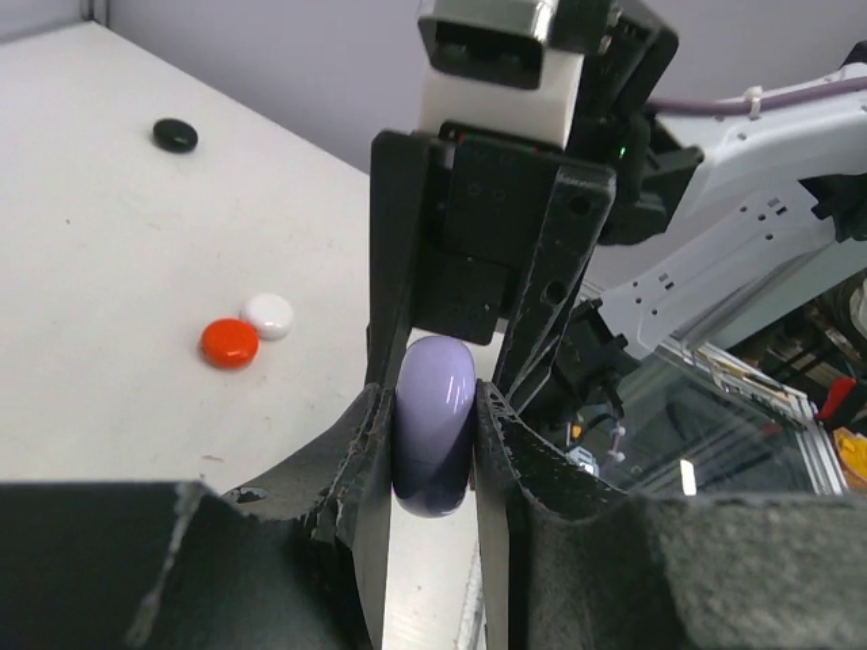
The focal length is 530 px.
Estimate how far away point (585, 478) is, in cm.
8.1
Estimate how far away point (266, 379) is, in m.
0.480
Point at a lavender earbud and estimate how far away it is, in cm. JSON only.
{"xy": [431, 440], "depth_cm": 12.4}
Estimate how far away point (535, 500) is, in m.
0.070
